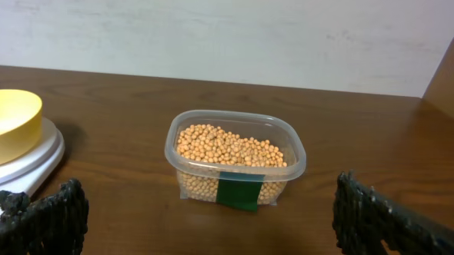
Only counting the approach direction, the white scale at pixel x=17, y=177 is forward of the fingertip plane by 14.9 cm.
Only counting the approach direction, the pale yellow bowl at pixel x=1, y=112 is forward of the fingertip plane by 22.7 cm.
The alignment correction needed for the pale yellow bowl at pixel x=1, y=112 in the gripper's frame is 27.3 cm to the left and 6.2 cm down.
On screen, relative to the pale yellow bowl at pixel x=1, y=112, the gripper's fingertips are lower.
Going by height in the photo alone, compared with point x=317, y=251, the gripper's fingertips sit higher.
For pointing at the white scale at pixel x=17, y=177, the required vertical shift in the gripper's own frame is down.
